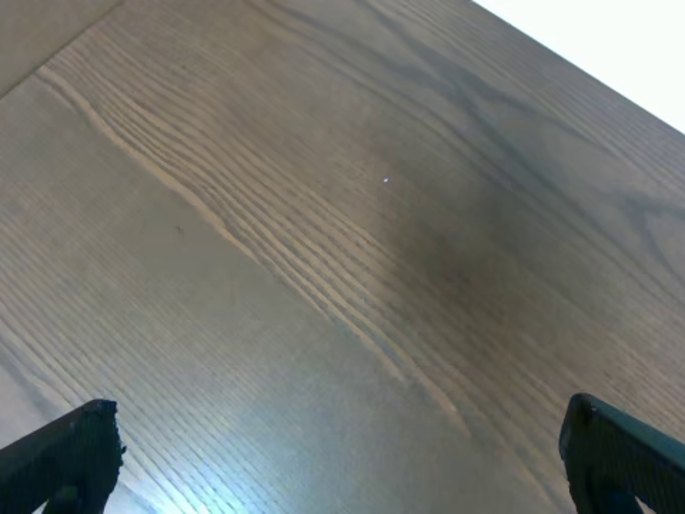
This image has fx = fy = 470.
Tell me how far into the scene point x=290, y=370 sits, measured from the camera. Use metres. Digits only.

0.366

How much farther away does point x=537, y=57 sit than point x=62, y=163? Use metres. Digits only.

0.066

i need the depth for point x=77, y=53
Use metres. Digits only.

0.442

Not the pixel distance, the real one: how far is point x=62, y=163 from point x=10, y=163? Use metres. Digits only.

0.046

distance from camera to point x=291, y=269? Use metres. Digits only.

0.391

How far from point x=281, y=96 is point x=290, y=370? Use metres. Digits only.

0.255

Is the gap between the camera and point x=281, y=96 smaller than 1 m? Write 1 for yes and 0 for no.

1

I'd like the distance from the camera to point x=10, y=163. Use metres. Digits only.

0.404

